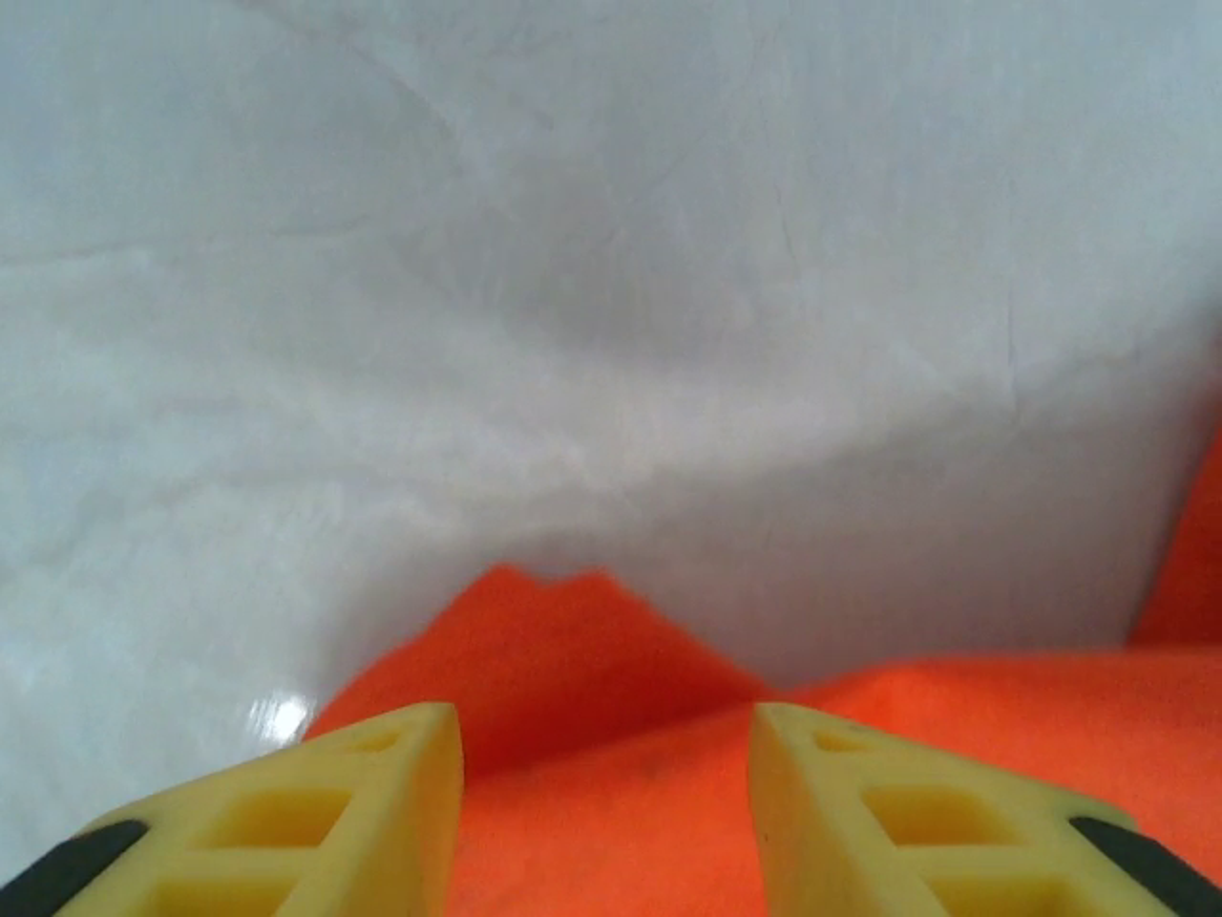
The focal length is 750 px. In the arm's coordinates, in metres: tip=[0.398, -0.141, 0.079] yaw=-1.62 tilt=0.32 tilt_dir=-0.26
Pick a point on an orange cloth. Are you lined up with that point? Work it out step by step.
Orange cloth: pixel (575, 652)
Where the gripper would land: (585, 604)
Error right in the image ≈ -0.003 m
Error up in the image ≈ -0.009 m
Image right, in the arm's axes = (cos(yaw), sin(yaw)) = (cos(-1.62), sin(-1.62)) = (-0.049, -0.999)
Image up, in the arm's axes = (-sin(yaw), cos(yaw)) = (0.999, -0.049)
Move = error right · image right + error up · image up = -0.003 · (-0.049, -0.999) + (-0.009) · (0.999, -0.049) = (-0.009, 0.003) m
New position = tip + move = (0.398, -0.141) + (-0.009, 0.003) = (0.389, -0.138) m
Distance to move = √((-0.009)² + 0.003²) = 0.009 m
Lined up (within 0.02 m)? 0.009 < 0.02, so yes
